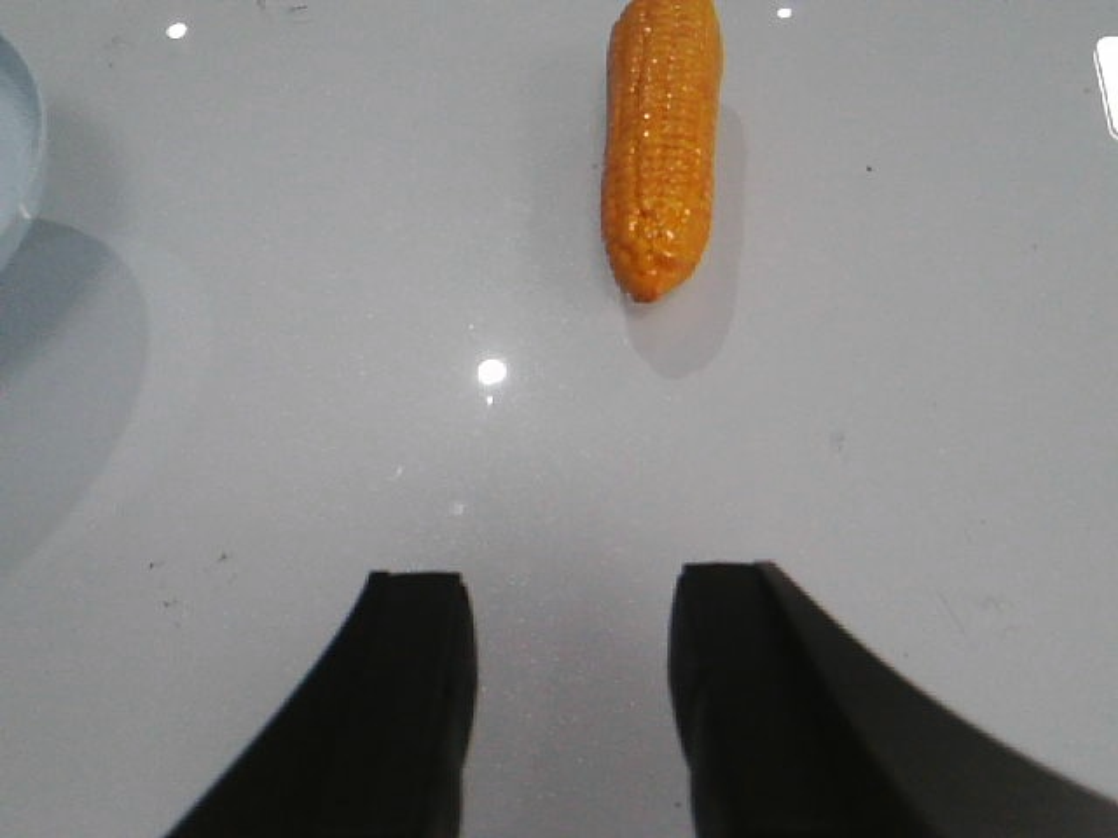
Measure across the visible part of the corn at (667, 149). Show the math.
Real size ≈ 3.7 cm
Endpoints: (607, 147), (714, 152)
Size in pixels = √((714 - 607)² + (152 - 147)²) = 107 px
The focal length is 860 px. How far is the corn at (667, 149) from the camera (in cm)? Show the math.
Depth = focal length · real size / size in pixels = 860 · 3.7 / 107 = 29.7 cm
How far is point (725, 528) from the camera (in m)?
0.266
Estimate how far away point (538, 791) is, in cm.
23.5
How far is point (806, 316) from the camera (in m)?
0.301
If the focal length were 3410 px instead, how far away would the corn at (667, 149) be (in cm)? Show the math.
Depth = focal length · real size / size in pixels = 3410 · 3.7 / 107 = 117.9 cm
